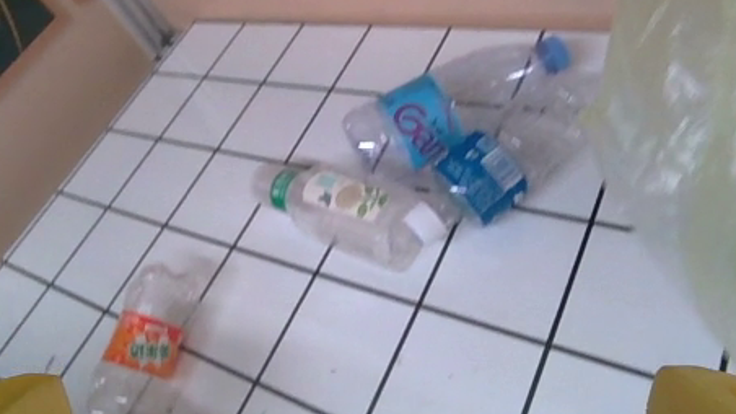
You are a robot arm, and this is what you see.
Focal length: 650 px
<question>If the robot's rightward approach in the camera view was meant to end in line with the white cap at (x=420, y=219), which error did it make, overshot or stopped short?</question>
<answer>stopped short</answer>
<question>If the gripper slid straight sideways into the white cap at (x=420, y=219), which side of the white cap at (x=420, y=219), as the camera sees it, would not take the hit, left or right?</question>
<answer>right</answer>
